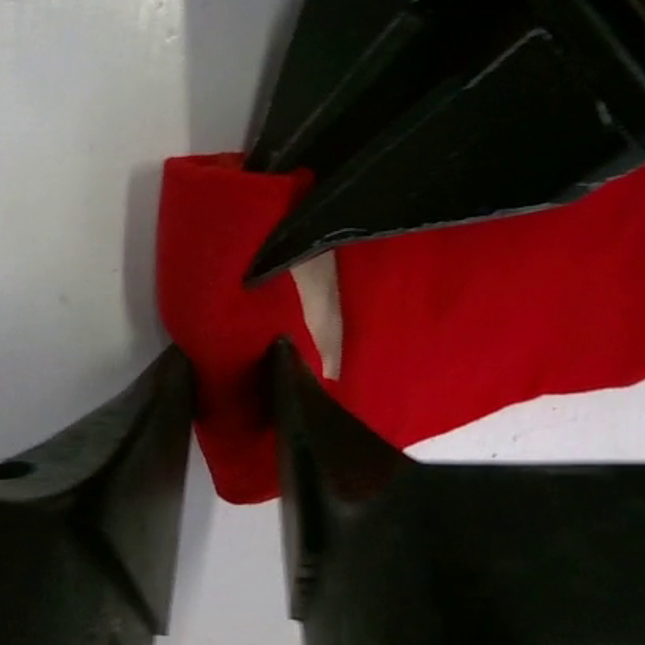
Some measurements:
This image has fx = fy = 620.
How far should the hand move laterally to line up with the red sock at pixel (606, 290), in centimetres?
Maybe 11.2 centimetres to the right.
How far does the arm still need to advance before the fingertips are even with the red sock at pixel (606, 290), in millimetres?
The red sock at pixel (606, 290) is 35 millimetres ahead.
